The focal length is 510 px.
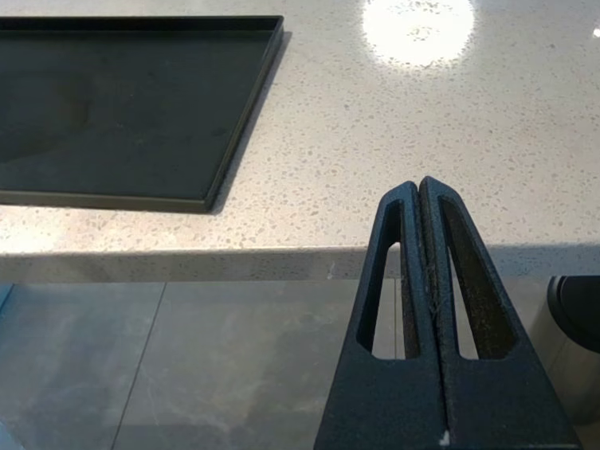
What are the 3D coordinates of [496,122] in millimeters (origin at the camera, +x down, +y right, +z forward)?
(-77, 149, 368)

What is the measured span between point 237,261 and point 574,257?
213 millimetres

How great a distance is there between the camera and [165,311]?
1.229 meters

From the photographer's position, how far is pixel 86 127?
434 millimetres

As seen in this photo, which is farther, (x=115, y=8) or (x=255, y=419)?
(x=255, y=419)

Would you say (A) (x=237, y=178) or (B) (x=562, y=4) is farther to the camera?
(B) (x=562, y=4)

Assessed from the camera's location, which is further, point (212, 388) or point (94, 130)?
point (212, 388)

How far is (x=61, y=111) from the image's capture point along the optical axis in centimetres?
45.3

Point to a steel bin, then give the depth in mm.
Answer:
(598, 335), 723 mm

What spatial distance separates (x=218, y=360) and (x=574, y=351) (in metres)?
0.715

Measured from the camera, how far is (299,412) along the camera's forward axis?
102.4 centimetres

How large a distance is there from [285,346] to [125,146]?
0.784 m

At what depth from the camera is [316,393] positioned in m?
1.048

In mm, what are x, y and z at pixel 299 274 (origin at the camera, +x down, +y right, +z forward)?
(32, 1, 335)

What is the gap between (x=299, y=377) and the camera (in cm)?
107.1

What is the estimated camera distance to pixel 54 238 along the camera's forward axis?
0.361 m

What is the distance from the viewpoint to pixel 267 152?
0.385 m

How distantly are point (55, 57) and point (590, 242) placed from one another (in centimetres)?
48.7
